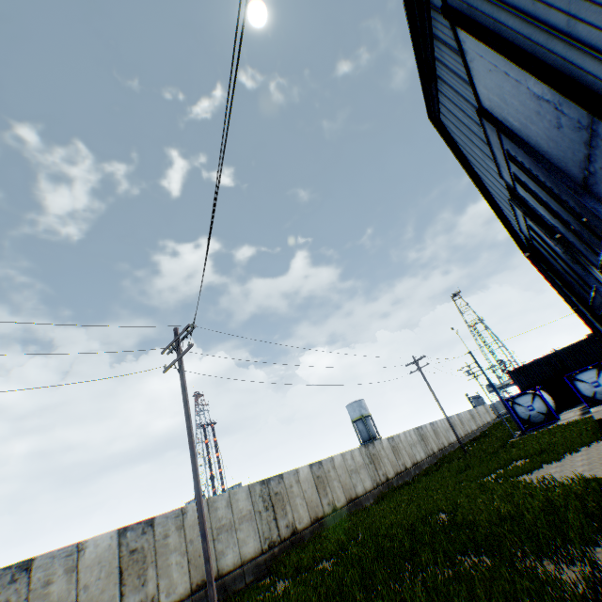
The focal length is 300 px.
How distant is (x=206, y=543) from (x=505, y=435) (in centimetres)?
3058

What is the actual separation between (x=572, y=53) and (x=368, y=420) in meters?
61.9

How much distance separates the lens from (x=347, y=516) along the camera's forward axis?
1767 centimetres

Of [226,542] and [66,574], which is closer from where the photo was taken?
[66,574]

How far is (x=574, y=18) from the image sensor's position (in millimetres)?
4375

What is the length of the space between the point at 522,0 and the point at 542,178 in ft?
19.0

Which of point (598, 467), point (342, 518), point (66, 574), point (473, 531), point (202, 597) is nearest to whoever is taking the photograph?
point (473, 531)

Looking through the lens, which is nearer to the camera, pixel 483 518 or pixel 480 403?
pixel 483 518

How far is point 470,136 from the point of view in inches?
545

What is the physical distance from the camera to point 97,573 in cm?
1012

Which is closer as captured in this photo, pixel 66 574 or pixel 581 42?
pixel 581 42

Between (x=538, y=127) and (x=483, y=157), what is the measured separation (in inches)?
314

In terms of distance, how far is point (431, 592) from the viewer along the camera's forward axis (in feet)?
20.0

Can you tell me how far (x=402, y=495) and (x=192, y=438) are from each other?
14.2m

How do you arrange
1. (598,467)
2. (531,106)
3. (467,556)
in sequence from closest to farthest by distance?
1. (531,106)
2. (467,556)
3. (598,467)

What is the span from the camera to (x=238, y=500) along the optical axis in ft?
48.4

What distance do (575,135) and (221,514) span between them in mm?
18029

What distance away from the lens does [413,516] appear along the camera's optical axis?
12.6 meters

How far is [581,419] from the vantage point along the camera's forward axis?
19828 millimetres

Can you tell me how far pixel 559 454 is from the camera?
558 inches

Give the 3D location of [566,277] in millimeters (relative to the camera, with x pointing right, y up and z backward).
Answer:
(14525, 1260, -16453)

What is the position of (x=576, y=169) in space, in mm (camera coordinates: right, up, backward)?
(6809, 3247, -7449)

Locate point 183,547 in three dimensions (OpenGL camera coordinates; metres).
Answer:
(-4.74, -9.98, -12.17)
